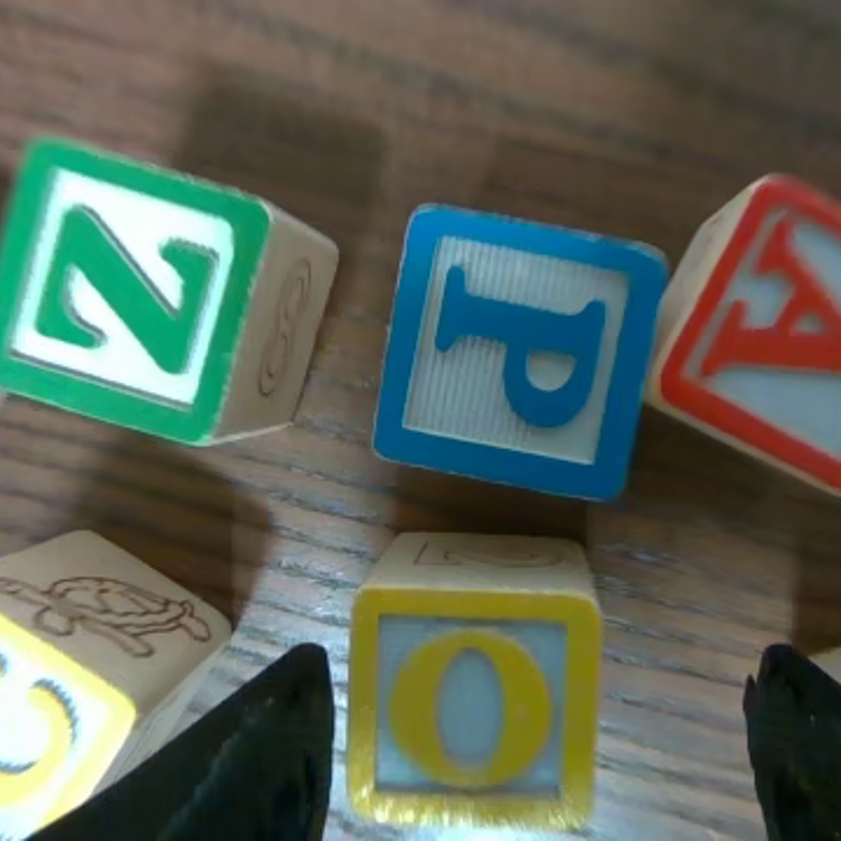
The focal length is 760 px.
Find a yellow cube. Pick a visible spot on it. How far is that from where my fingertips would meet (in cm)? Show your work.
Where the fingertips would meet: at (528, 690), depth ≈ 9.5 cm
Yellow cube: at (475, 645), depth ≈ 9.1 cm
Ahead = object depth − fingertip depth = 9.1 − 9.5 = -0.4 cm
Right of the fingertips ≈ -0.6 cm
Down from the fingertips ≈ -0.7 cm
Total distance = √(ahead² + right² + down²) = √((-0.4)² + (-0.6)² + (-0.7)²) = 1.0 cm
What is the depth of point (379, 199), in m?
0.117
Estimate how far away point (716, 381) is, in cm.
8.8
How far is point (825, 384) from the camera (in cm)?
8.9
